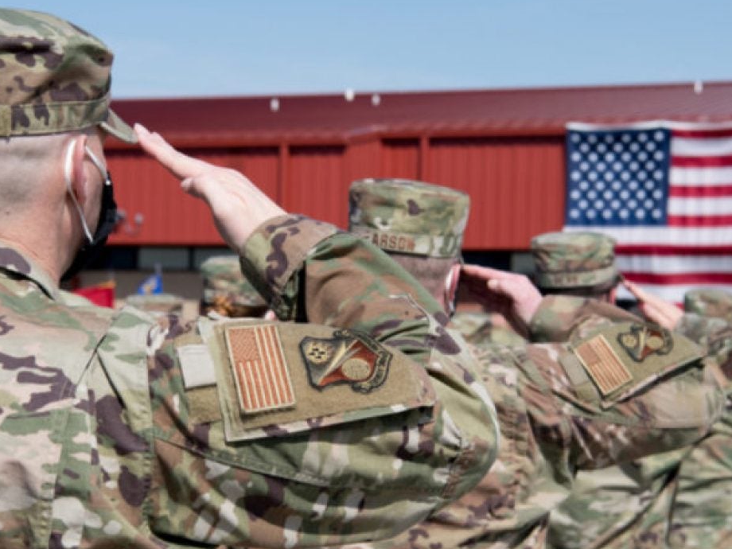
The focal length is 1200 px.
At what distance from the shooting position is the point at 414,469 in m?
1.61

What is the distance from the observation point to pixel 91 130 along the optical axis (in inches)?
69.8

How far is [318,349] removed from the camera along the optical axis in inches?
61.1

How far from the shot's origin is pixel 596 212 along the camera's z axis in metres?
17.7

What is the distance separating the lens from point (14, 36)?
65.4 inches

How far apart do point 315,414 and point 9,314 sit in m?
0.43

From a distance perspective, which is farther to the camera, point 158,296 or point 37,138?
point 158,296

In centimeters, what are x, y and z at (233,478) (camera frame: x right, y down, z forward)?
(-17, 26, 153)

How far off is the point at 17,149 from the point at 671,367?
6.20ft

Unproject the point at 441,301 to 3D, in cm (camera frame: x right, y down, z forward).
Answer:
(20, 7, 322)

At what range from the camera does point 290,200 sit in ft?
59.0

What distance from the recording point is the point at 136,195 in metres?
18.4

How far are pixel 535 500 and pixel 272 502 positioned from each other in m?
1.66

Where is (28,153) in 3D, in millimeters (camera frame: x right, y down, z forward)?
(-476, -171, 1688)

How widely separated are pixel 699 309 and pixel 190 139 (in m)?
10.8

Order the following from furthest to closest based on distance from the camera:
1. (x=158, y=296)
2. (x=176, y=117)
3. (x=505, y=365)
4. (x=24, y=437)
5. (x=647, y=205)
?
(x=176, y=117) > (x=647, y=205) > (x=158, y=296) > (x=505, y=365) > (x=24, y=437)

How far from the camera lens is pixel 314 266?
1.92 metres

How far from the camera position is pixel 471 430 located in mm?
1675

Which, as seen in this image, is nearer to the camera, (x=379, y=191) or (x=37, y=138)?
(x=37, y=138)

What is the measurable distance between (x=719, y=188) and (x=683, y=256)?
1065mm

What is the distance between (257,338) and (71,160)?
0.42 meters

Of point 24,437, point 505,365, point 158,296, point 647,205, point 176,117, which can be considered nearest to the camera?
point 24,437

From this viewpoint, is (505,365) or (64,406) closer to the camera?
(64,406)
